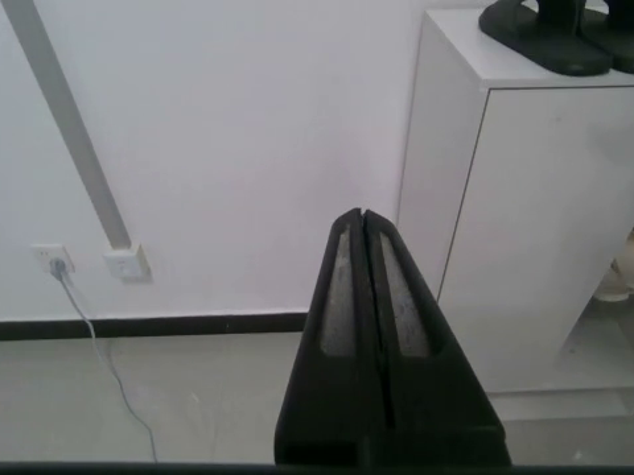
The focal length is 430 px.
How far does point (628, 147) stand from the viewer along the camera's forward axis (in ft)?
1.76

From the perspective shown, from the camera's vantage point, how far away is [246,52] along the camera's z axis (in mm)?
733

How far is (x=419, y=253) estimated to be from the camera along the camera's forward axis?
772 mm

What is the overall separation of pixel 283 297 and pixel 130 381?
0.44 metres

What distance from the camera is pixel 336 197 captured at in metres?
0.92

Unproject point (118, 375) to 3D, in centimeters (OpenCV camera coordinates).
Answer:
(-50.5, 35.0, 108.7)

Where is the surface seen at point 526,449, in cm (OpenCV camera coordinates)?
(50.0, 50.8, 100.0)

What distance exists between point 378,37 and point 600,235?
47.8 centimetres

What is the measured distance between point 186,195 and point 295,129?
0.27 meters

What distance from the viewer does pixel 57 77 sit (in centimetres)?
73.4

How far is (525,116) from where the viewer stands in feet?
1.62

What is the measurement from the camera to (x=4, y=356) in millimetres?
1115

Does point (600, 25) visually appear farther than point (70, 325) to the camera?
No

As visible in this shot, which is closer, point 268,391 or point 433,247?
point 433,247

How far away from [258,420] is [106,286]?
0.49 m

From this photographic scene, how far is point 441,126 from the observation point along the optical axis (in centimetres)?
62.6

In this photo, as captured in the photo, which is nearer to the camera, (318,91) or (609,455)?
(318,91)
